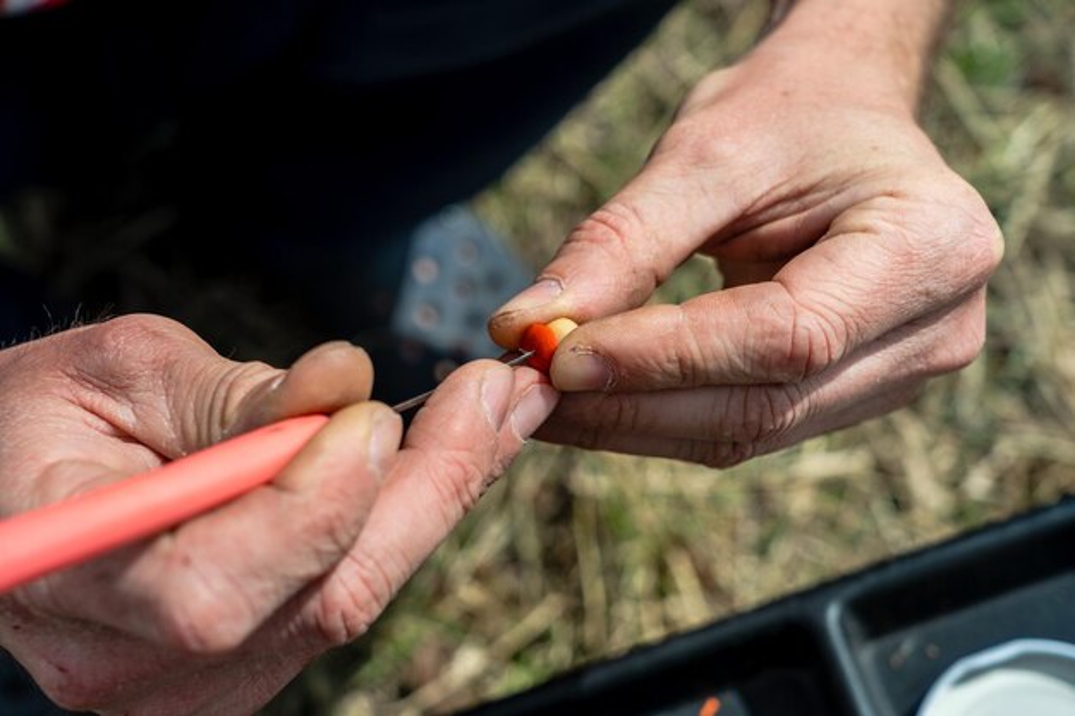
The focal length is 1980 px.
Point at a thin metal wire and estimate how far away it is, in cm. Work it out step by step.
Position in the image: (426, 395)
Endpoints: (394, 409), (533, 352)
Apparent size = √((533 - 394)² + (409 - 352)²) = 150 px
True size ≈ 3.2 cm
Distance = focal length · true size / apparent size = 1980 · 3.2 / 150 = 42.2 cm
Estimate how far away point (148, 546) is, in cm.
36.9
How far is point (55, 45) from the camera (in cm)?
56.3
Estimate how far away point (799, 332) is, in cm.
43.3
